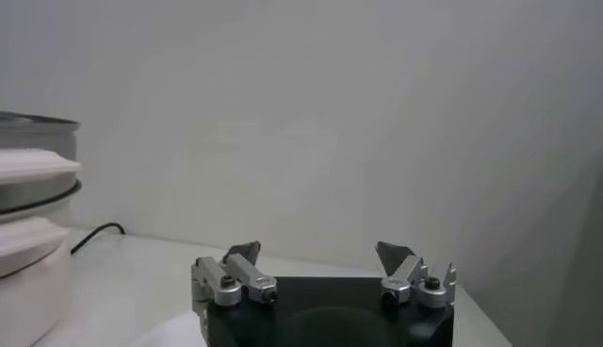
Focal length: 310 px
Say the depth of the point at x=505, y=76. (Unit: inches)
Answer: about 20.0 inches
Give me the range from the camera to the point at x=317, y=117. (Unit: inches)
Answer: about 21.4 inches
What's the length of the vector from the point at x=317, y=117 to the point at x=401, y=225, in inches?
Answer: about 9.8 inches
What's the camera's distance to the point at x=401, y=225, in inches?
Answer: about 22.0 inches
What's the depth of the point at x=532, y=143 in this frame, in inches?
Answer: about 20.5 inches
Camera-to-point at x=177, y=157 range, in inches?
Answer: about 22.8 inches
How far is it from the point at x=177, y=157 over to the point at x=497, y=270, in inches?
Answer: about 24.7 inches
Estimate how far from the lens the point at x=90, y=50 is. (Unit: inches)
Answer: about 22.6 inches
